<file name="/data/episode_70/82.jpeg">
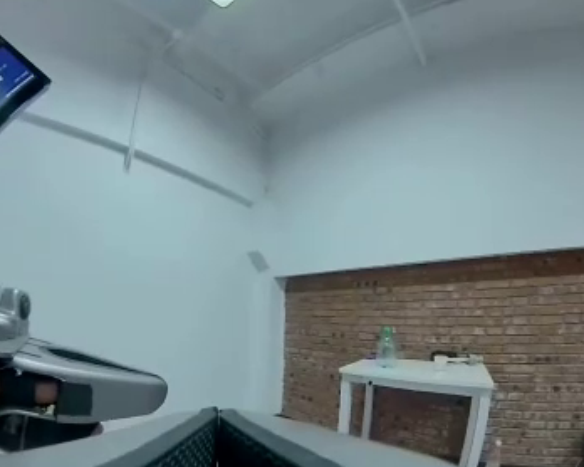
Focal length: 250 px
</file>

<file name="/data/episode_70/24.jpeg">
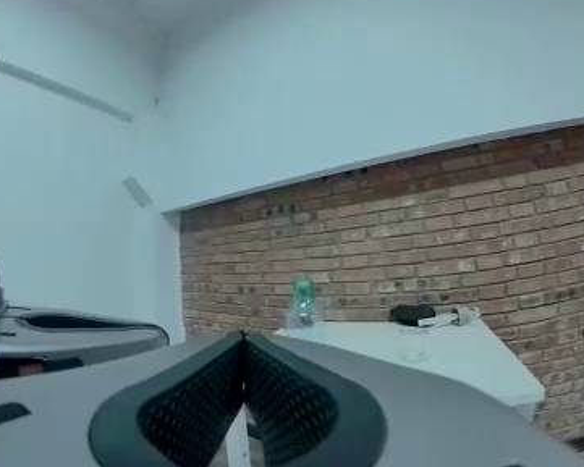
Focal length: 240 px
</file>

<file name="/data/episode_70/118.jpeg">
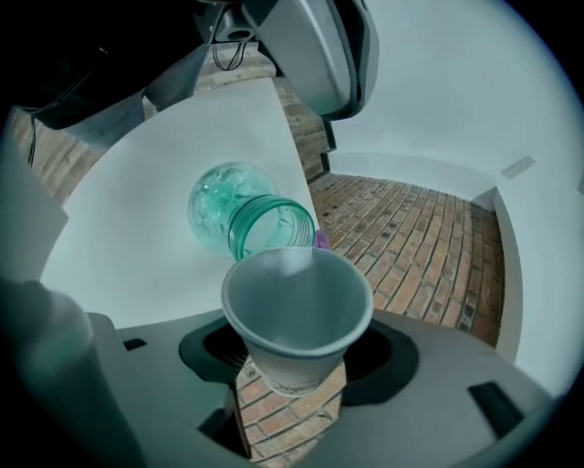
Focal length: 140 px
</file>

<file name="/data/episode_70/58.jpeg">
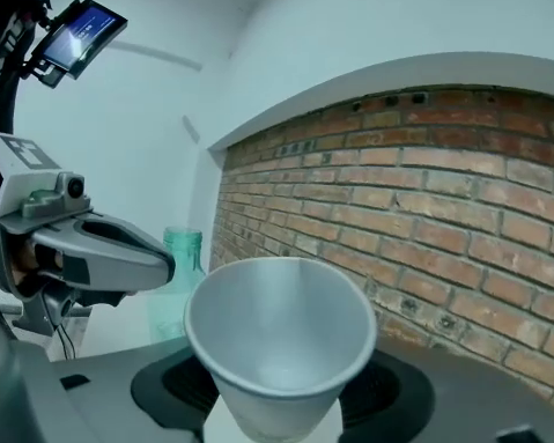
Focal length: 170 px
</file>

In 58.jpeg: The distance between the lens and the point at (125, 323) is 0.3 m.
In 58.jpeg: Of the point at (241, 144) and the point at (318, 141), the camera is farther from the point at (241, 144).
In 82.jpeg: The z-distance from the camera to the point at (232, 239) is 2.2 m.
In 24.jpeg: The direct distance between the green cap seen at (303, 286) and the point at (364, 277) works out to 0.4 m.
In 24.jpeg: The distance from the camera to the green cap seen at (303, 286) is 0.7 m.
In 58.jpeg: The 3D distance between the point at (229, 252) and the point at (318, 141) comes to 0.8 m.
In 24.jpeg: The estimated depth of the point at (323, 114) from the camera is 1.0 m.
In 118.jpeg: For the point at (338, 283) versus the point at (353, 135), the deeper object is the point at (353, 135).
